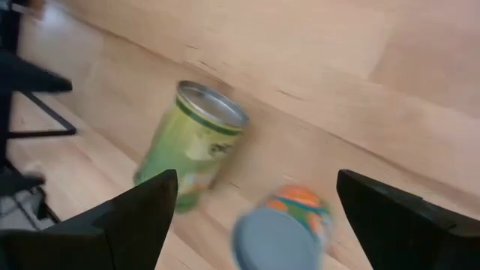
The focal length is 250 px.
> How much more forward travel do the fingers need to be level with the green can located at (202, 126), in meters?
It's 0.072 m.
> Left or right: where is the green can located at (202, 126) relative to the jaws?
Looks like left.
